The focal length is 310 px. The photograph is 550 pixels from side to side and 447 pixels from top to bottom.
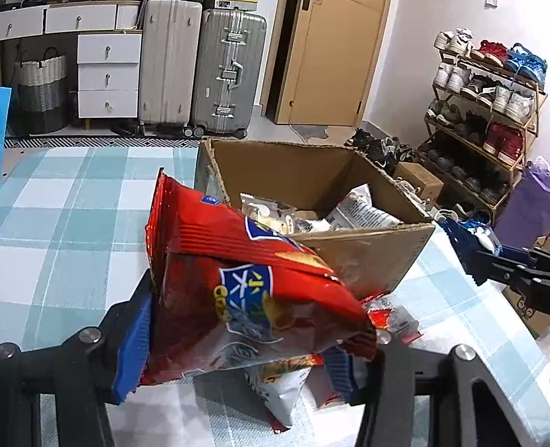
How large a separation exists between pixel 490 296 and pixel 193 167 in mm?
523

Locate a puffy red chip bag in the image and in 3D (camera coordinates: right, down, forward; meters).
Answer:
[239, 273], at (-0.010, 0.014, 0.085)

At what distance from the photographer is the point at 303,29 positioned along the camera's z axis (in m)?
1.932

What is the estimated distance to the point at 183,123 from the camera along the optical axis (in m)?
1.700

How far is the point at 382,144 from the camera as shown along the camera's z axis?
83.12 inches

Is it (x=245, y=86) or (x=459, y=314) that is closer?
(x=459, y=314)

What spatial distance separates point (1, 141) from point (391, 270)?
560 mm

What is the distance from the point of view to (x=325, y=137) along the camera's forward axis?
7.608 ft

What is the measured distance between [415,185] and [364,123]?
148.4 centimetres

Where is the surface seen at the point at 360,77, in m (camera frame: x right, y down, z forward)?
(0.823, -1.315, 2.521)

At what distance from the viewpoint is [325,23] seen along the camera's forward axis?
1.993 m

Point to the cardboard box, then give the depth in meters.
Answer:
(363, 253), 0.256 meters

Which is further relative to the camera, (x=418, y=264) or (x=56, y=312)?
(x=418, y=264)

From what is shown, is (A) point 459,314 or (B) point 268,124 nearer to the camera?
(A) point 459,314

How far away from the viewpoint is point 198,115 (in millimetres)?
1700

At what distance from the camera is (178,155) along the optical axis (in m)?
0.506

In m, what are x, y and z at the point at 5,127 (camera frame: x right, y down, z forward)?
(-0.408, -0.140, 0.314)

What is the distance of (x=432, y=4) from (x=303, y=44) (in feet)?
4.025

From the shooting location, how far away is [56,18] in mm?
1023

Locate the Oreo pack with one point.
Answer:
[482,235]
